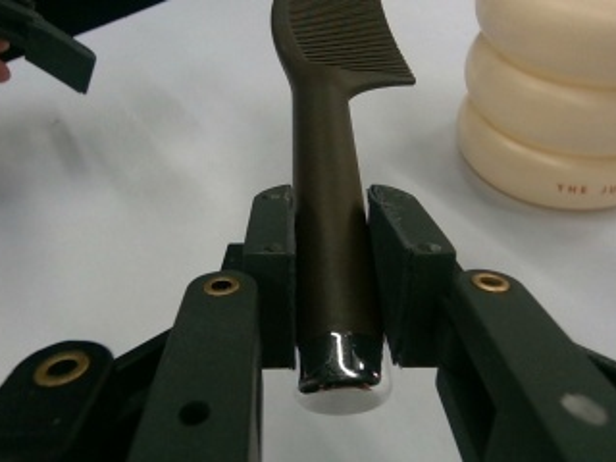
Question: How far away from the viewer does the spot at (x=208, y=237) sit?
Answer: 22.2 centimetres

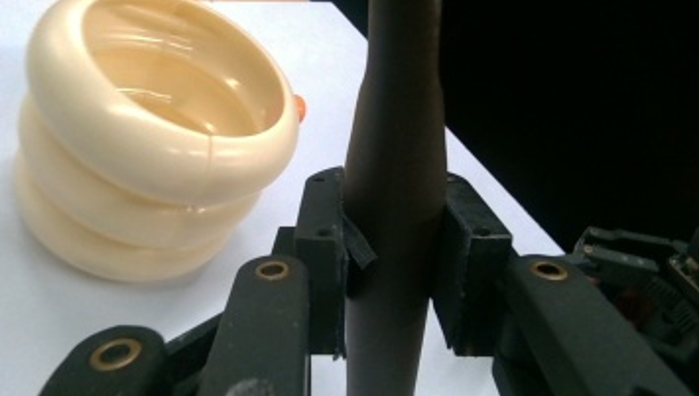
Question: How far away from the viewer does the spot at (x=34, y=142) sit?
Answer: 15.2 centimetres

